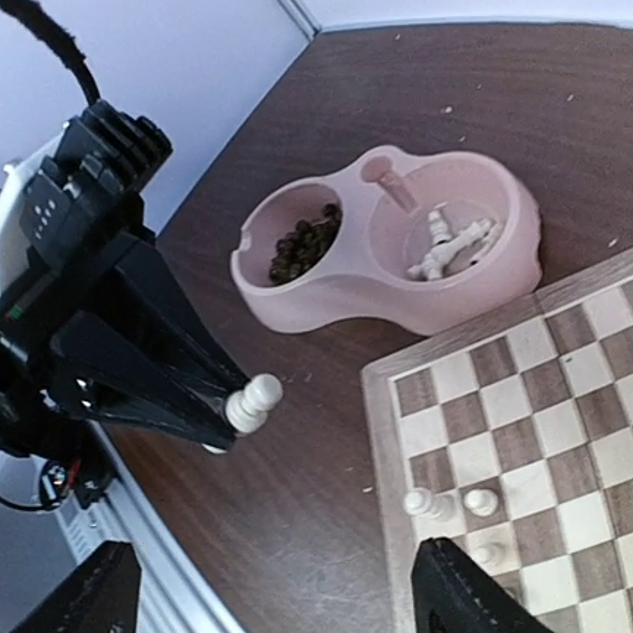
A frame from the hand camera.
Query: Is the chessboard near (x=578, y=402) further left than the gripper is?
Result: no
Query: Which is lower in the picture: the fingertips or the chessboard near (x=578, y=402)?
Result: the fingertips
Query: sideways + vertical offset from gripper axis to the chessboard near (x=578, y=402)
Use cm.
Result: right by 19.0 cm; down by 7.5 cm
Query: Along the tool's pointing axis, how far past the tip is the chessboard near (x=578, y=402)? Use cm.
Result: about 15.5 cm
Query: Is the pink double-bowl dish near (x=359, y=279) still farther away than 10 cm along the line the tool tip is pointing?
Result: yes
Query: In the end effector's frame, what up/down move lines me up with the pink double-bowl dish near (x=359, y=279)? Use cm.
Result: down by 5.4 cm
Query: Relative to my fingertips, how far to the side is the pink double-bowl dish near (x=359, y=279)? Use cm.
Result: right by 7.1 cm
